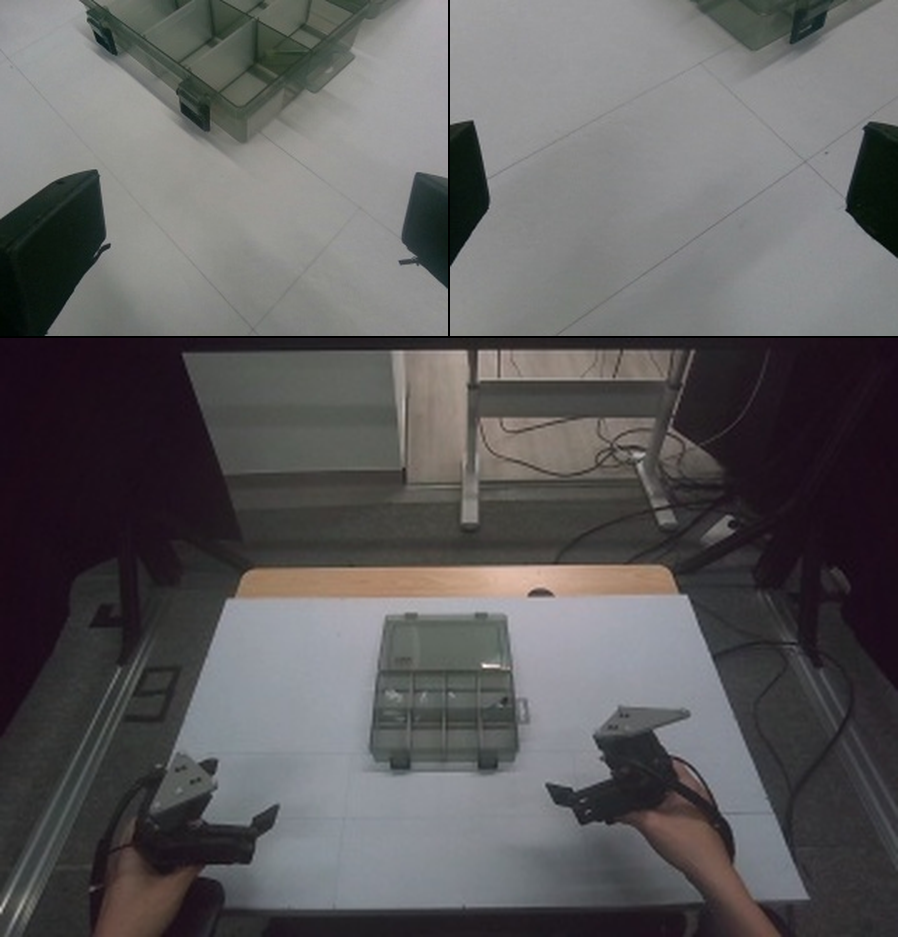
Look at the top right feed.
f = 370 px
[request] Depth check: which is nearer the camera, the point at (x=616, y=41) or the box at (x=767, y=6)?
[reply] The box at (x=767, y=6)
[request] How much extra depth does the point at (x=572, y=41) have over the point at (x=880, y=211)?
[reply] Approx. 16.8cm
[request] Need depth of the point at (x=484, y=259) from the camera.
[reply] Approx. 17.3cm
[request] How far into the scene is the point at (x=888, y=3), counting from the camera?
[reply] Approx. 27.3cm
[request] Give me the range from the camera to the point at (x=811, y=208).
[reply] Approx. 19.3cm
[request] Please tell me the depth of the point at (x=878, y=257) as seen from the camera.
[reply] Approx. 18.1cm
